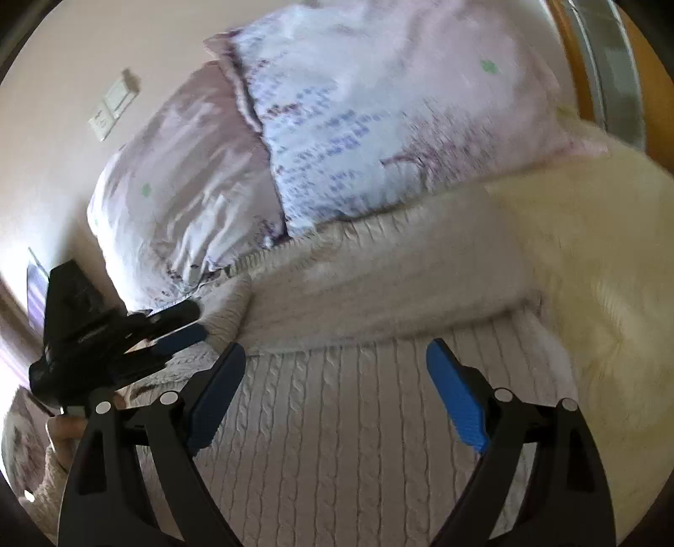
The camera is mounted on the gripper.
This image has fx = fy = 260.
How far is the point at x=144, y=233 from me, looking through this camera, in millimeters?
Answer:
360 mm.
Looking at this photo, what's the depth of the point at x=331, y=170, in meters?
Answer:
0.291 m.
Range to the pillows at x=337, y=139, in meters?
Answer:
0.274 m.
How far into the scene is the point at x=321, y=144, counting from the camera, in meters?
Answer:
0.283 m.
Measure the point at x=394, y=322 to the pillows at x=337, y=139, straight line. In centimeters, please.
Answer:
21.5 cm.
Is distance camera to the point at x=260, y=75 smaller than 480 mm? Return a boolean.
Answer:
True
